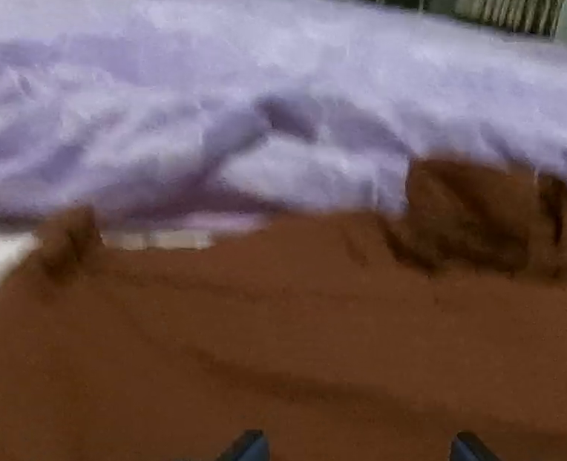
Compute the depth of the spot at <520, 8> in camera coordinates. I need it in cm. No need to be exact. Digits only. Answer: 218
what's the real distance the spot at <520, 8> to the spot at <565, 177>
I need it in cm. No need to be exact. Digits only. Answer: 217
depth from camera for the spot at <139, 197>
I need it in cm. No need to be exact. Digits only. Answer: 38
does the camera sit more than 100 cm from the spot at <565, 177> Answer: No
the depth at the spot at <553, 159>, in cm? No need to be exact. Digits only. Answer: 42
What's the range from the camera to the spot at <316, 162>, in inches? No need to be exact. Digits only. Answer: 16
